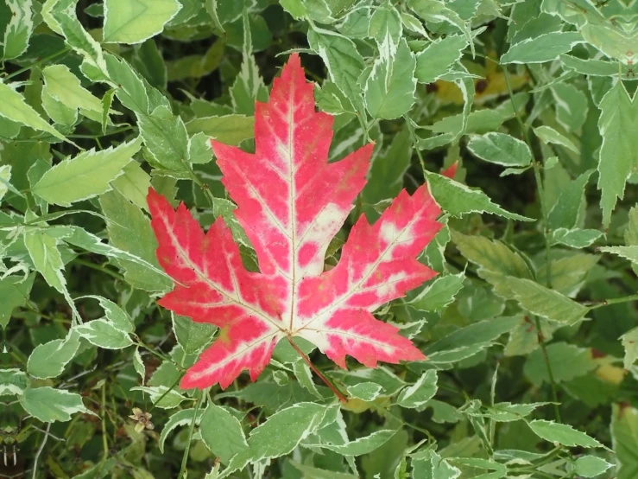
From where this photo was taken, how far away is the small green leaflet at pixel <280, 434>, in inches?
10 in

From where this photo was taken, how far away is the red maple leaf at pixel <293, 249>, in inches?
10 in

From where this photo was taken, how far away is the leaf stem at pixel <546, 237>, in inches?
12 in

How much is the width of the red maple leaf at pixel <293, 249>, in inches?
4 in

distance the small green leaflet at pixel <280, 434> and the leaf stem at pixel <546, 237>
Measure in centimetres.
12 cm

